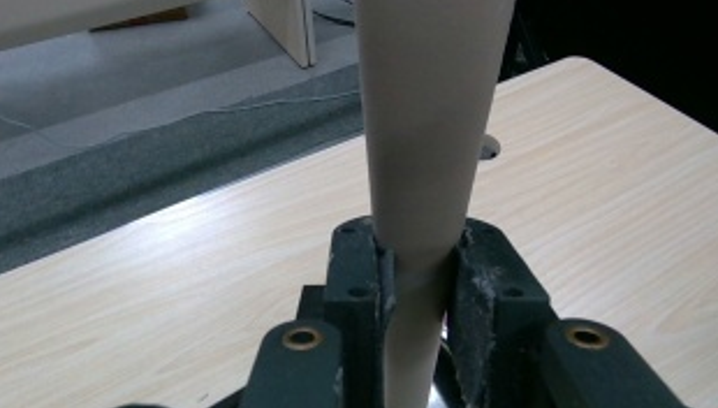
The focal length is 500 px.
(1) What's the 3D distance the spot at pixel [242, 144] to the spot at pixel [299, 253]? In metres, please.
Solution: 0.978 metres.
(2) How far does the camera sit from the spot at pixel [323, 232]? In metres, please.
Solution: 0.460 metres.
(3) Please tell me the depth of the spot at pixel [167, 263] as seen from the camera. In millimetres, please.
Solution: 442 millimetres.
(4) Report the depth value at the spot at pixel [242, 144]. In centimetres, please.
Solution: 136.6 centimetres.
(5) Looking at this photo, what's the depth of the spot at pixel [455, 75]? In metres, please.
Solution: 0.068 metres.
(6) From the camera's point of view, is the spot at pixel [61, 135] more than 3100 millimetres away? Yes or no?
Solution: No.
